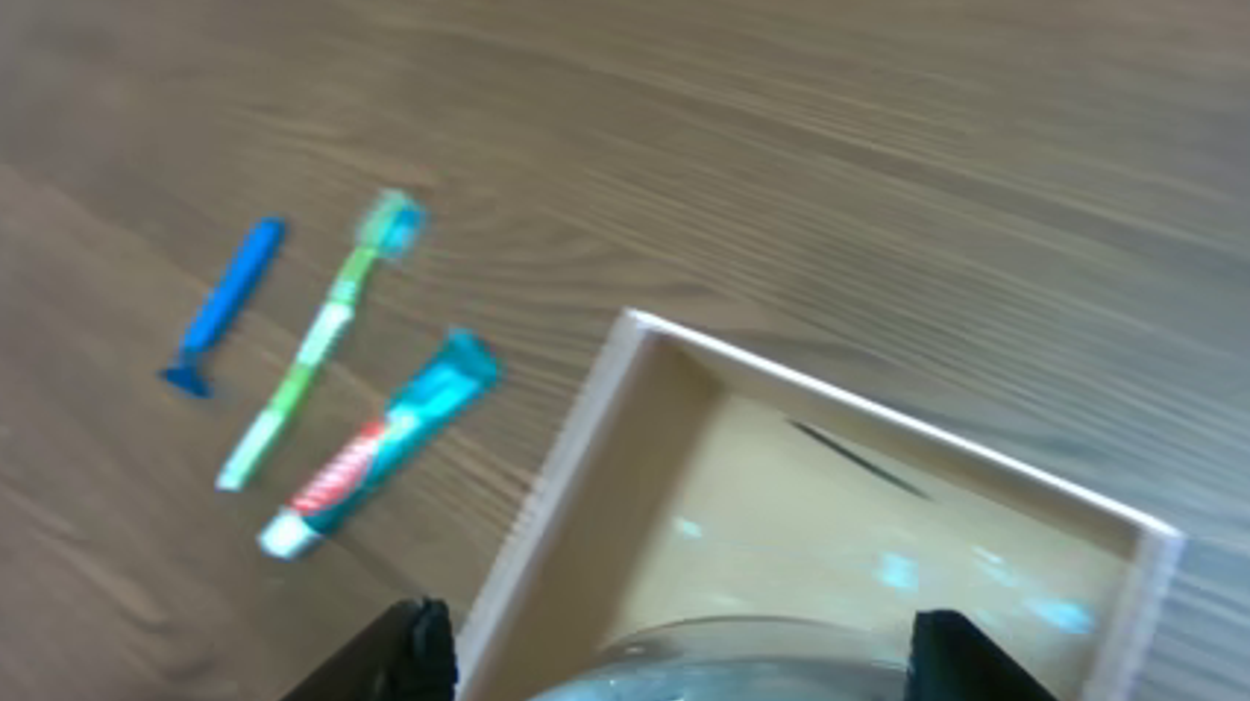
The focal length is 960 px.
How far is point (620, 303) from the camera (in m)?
0.474
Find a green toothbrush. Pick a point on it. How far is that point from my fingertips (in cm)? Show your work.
Where the fingertips would meet: pixel (673, 662), depth ≈ 9.5 cm
Green toothbrush: pixel (394, 224), depth ≈ 54.1 cm
Forward = object depth - fingertip depth = 54.1 - 9.5 = 44.6 cm
Right of the fingertips ≈ -15.9 cm
Down from the fingertips ≈ -8.5 cm
Straight-line distance = sqrt(forward^2 + right^2 + down^2) = sqrt(44.6^2 + (-15.9)^2 + (-8.5)^2) = 48.1 cm
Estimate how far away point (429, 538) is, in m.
0.468
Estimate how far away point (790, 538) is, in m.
0.401
